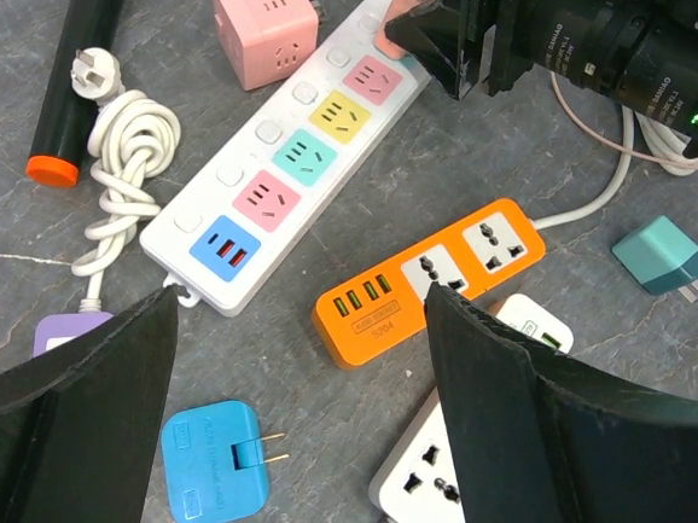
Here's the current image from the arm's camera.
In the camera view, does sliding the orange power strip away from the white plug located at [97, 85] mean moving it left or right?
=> Right.
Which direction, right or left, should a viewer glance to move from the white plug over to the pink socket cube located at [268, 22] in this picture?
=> Right.
